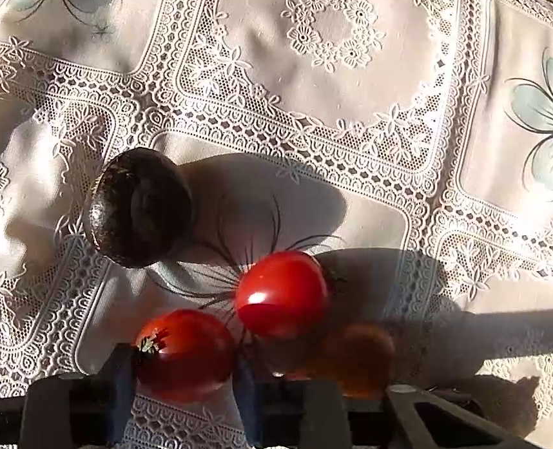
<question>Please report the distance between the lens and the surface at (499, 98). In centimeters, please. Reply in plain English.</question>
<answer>The surface at (499, 98) sits 20.6 cm from the camera.</answer>
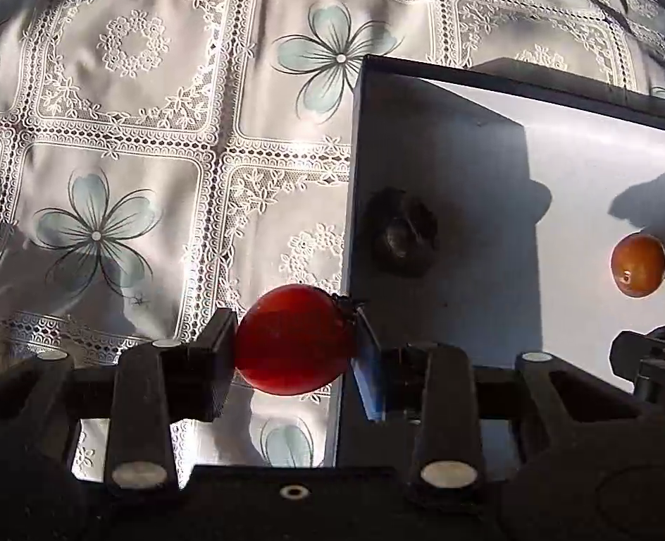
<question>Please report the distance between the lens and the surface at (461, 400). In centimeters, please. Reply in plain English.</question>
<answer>The surface at (461, 400) sits 8.6 cm from the camera.</answer>
